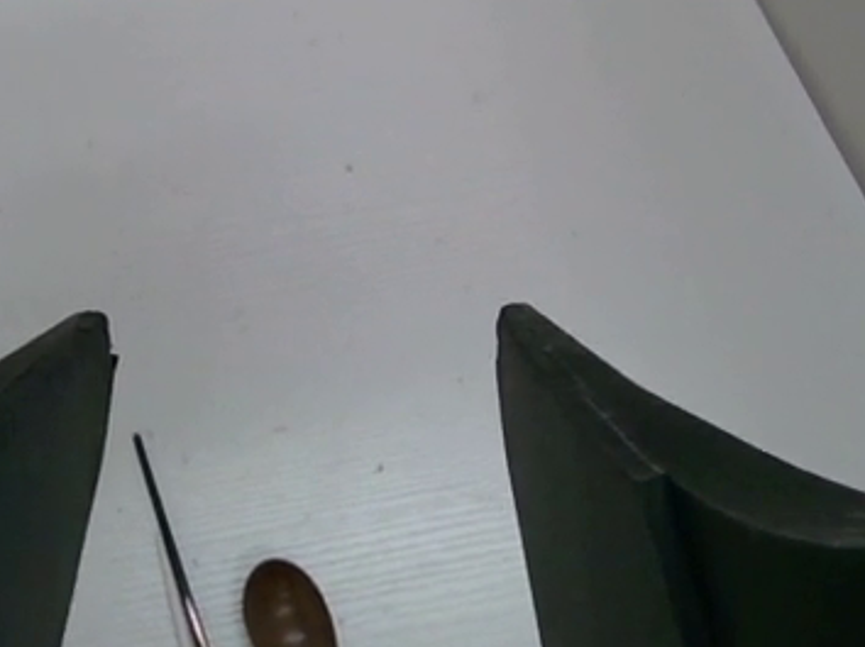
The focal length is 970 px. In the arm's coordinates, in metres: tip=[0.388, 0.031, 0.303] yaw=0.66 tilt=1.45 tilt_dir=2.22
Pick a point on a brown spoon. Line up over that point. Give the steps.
Brown spoon: at (291, 631)
Spot straight below the gripper: (300, 627)
Offset right in the picture ≈ -0.003 m
Offset up in the picture ≈ -0.002 m
Picture right, in the arm's axes = (cos(yaw), sin(yaw)) = (cos(0.66), sin(0.66)) = (0.790, 0.613)
Picture up, in the arm's axes = (-sin(yaw), cos(yaw)) = (-0.613, 0.790)
Move = offset right · picture right + offset up · picture up = -0.003 · (0.790, 0.613) + (-0.002) · (-0.613, 0.790) = (-0.001, -0.003) m
Target = tip + move = (0.388, 0.031) + (-0.001, -0.003) = (0.387, 0.028) m
Distance to move = √((-0.001)² + (-0.003)²) = 0.003 m
Already lined up (within 0.02 m)? 0.003 < 0.02, so yes
